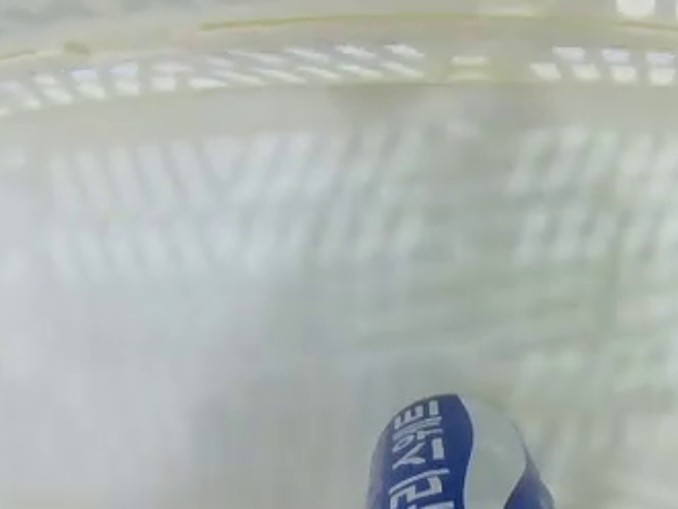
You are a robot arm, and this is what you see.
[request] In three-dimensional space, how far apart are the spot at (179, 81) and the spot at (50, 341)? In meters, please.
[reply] 0.091
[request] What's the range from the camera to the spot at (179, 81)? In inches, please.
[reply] 8.3
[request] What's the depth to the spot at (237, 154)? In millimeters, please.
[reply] 223
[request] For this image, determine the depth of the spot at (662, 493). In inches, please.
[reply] 8.9
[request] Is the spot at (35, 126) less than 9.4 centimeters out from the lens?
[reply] No
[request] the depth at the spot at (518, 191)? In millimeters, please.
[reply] 222
